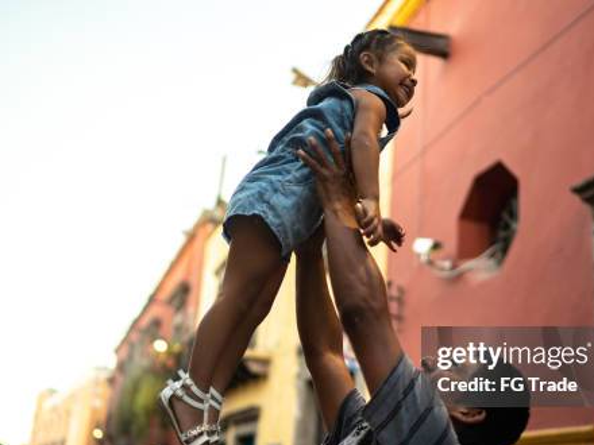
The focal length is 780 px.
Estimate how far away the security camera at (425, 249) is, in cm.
757.8
